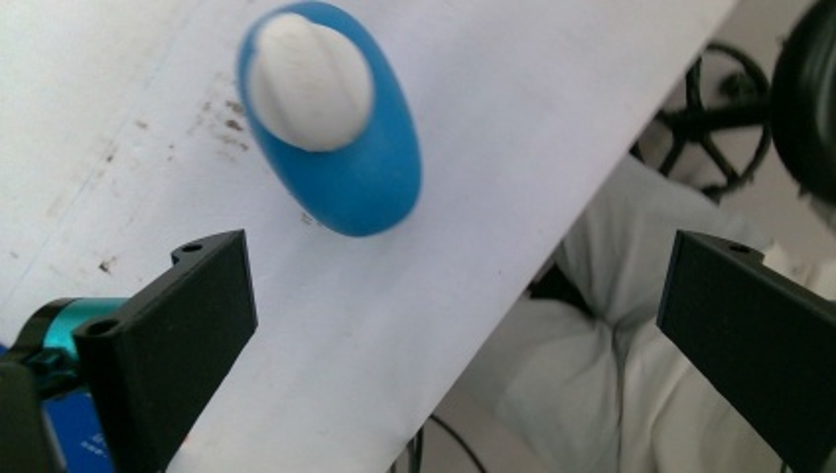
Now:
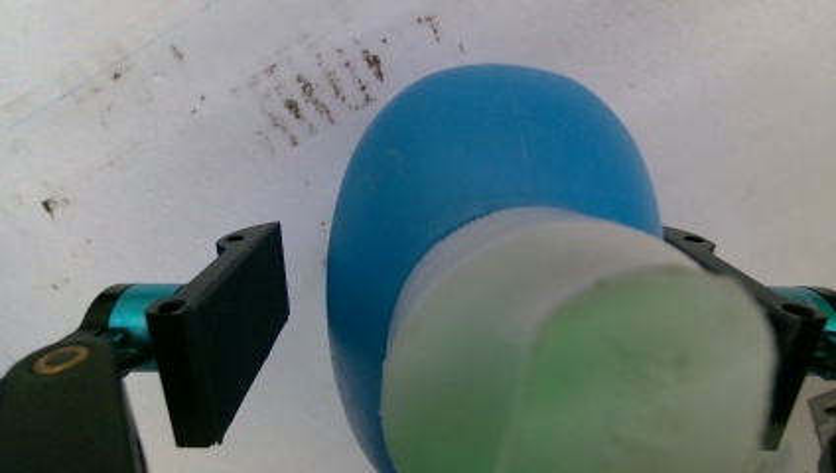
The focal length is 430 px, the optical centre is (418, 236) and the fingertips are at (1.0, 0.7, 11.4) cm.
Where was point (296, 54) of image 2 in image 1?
[219, 88]
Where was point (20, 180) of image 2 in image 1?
[79, 258]
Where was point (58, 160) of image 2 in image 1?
[97, 233]
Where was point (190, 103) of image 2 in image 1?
[165, 154]
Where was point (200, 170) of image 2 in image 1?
[192, 195]
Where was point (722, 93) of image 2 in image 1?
out of view
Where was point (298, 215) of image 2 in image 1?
[271, 196]
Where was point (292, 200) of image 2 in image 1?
[262, 187]
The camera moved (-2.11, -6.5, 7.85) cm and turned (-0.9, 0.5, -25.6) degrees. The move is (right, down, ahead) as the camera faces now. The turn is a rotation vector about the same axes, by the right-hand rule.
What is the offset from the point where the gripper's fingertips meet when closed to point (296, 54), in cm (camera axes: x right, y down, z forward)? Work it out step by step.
Match in image 1: (219, 88)
Lens distortion: small
Corrected for the turn = (219, 88) rotated by (0.9, -0.5, 25.6) degrees = (299, 7)
Shift in y = 7 - 54 = -47 px
Pixels from centre = 7 - 236 = -229 px
Depth = (focal length · move down - pixels from centre · move ahead) / shift = (430 · (-6.5) - (-229) · 7.85) / (-47) = (-2795 - (-1797.65)) / (-47) = -997.35 / (-47) = 21.2 cm
Right of the camera = (x - centre x) · depth / focal length = (296 - 418) · 21.2 / 430 = -6.0 cm
Down from the camera = (y - centre y) · depth / focal length = (54 - 236) · 21.2 / 430 = -9.0 cm
Offset = (right, down, depth) - fingertips = (-6.0, -9.0, 21.2) - (1.0, 0.7, 11.4) = (-7.0, -9.7, 9.8) cm
If I closed now, would that point be between the fingertips? no
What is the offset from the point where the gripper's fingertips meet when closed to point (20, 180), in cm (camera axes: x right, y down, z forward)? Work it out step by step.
Match in image 1: (79, 258)
Lens distortion: small
Corrected for the turn = (79, 258) rotated by (0.9, -0.5, 25.6) degrees = (98, 101)
Shift in y = 101 - 180 = -79 px
Pixels from centre = 101 - 236 = -135 px
Depth = (focal length · move down - pixels from centre · move ahead) / shift = (430 · (-6.5) - (-135) · 7.85) / (-79) = (-2795 - (-1059.75)) / (-79) = -1735.25 / (-79) = 22.0 cm
Right of the camera ≈ -20.6 cm
Down from the camera ≈ -2.9 cm
Offset = (right, down, depth) - fingertips = (-20.6, -2.9, 22.0) - (1.0, 0.7, 11.4) = (-21.6, -3.6, 10.6) cm
If I closed now, would that point be between the fingertips? no
